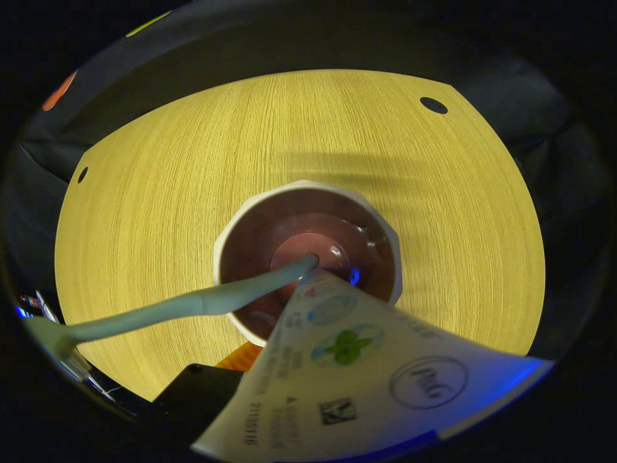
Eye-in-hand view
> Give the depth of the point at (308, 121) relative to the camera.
271 mm
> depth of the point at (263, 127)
271 mm
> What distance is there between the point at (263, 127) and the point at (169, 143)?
184 mm
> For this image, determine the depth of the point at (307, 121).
271 mm
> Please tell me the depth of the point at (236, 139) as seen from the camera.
268 mm
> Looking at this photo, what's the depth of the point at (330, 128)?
267 mm
